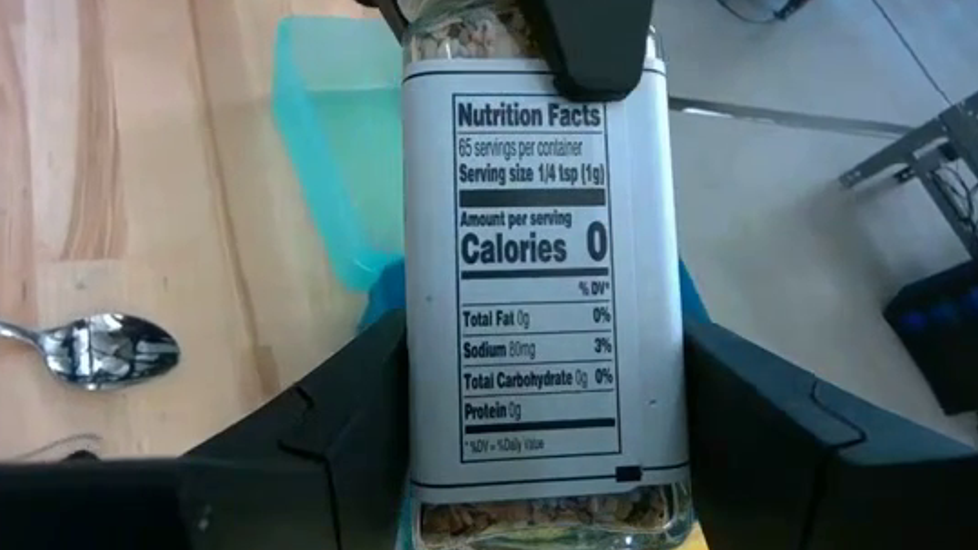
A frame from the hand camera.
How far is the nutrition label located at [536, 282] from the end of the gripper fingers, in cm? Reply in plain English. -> The gap between the jaw tips and the nutrition label located at [536, 282] is about 2.5 centimetres.
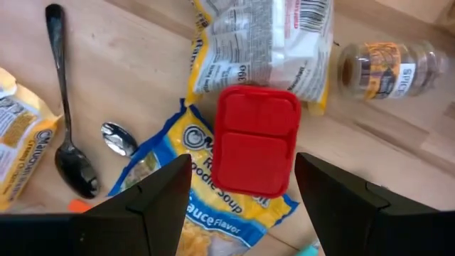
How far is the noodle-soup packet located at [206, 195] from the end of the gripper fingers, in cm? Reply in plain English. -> The gap between the jaw tips and the noodle-soup packet located at [206, 195] is about 9.4 centimetres.
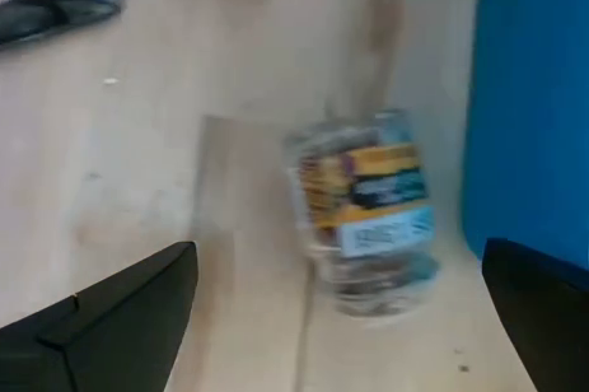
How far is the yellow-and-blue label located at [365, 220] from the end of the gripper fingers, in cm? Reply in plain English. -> The gap between the jaw tips and the yellow-and-blue label located at [365, 220] is about 1.2 centimetres.
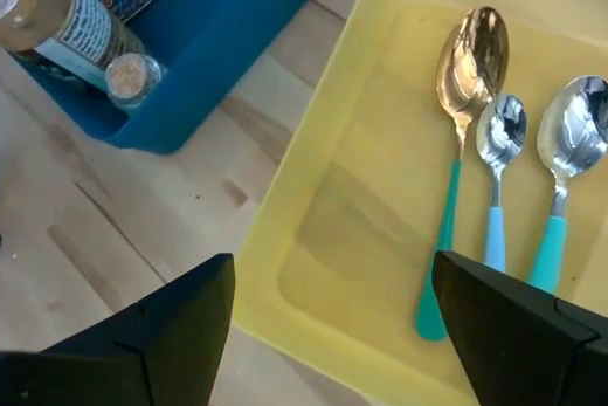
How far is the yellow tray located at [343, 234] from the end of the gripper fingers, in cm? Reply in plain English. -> The gap between the jaw tips and the yellow tray located at [343, 234] is about 14.7 centimetres.
